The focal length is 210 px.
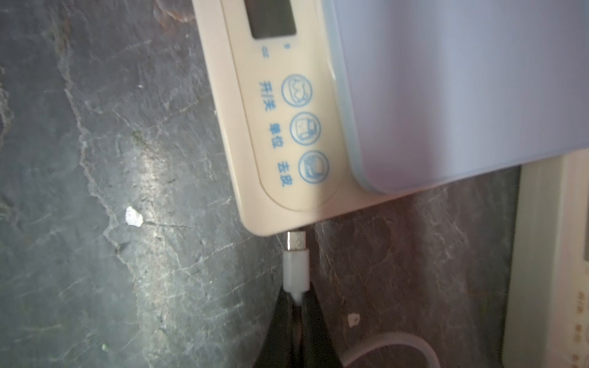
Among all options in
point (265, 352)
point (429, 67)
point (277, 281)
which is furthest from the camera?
point (277, 281)

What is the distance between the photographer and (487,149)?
0.278 feet

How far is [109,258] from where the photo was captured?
0.089 m

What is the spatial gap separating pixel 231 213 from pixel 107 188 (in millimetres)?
53

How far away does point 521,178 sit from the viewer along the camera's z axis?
11.9cm

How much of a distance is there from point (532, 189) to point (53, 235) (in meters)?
0.235

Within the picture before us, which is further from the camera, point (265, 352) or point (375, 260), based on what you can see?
point (375, 260)

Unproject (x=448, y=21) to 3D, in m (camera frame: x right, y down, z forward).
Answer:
(0.062, -0.059, 0.081)

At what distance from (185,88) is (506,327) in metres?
0.213

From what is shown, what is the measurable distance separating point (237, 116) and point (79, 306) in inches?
3.96

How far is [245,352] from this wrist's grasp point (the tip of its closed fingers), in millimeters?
34

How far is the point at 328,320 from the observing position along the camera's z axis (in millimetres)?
105

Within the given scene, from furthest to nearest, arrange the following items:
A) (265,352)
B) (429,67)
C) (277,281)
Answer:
(277,281) > (429,67) > (265,352)

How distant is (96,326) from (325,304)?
4.02 inches

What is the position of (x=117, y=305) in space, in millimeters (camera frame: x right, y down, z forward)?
(-75, 51, 90)

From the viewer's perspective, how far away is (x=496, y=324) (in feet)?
0.401

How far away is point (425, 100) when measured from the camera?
3.17 inches

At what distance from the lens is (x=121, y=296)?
0.295ft

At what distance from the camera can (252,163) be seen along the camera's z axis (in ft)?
0.250

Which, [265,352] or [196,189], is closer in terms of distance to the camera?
[265,352]

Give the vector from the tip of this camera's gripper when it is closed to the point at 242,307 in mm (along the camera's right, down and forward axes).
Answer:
(-24, 6, 3)

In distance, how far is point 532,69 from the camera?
8.8cm

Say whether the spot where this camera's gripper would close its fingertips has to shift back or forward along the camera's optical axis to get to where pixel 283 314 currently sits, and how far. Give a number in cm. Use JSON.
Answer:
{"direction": "back", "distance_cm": 2.1}

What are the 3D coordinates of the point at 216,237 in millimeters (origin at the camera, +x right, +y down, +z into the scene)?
(-35, 25, 96)

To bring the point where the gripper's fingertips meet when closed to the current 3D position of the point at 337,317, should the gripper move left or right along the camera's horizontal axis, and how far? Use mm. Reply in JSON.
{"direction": "right", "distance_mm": 23}

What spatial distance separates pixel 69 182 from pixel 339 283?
0.130m
